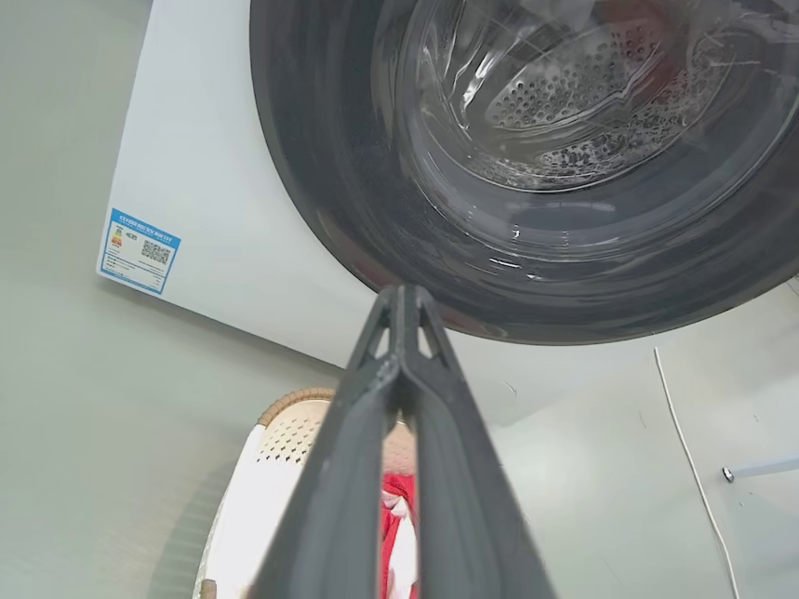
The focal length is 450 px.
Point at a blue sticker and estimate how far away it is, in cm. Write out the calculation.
Pixel: (141, 247)
Edge pixels: (106, 240), (171, 265)
Span in pixels = sqrt((171 - 106)^2 + (265 - 240)^2) = 70 px
Real span ≈ 7.4 cm
Depth = focal length * real span / span in pixels = 450 * 7.4 / 70 = 47.6 cm
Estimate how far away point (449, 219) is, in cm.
42.1
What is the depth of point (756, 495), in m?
1.290
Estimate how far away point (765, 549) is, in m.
1.159
